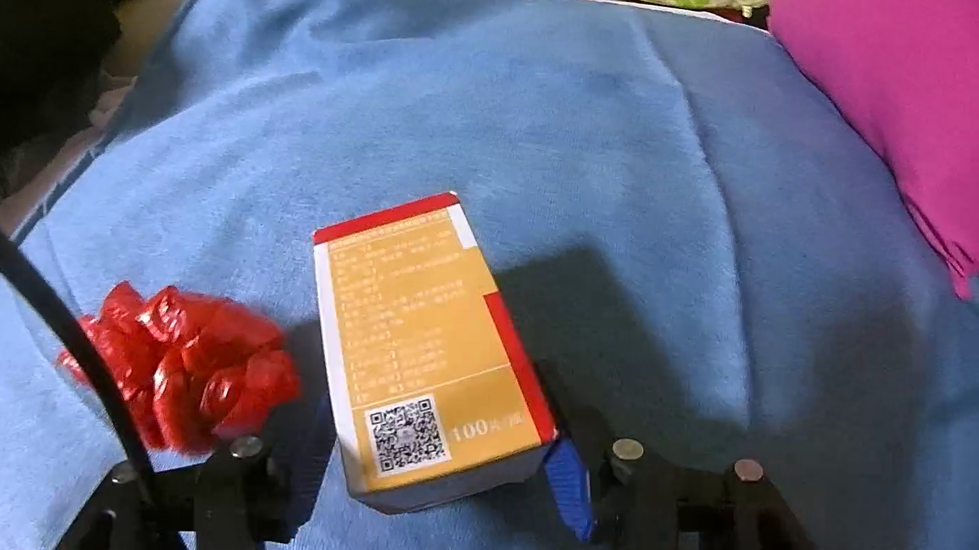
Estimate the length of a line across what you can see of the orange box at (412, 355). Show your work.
Real size ~ 4.6 cm
Endpoints: (328, 379), (513, 328)
Size in the image = sqrt((513 - 328)**2 + (379 - 328)**2) = 192 px
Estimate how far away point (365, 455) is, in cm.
8.5
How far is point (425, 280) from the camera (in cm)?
11.3
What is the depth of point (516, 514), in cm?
10.9
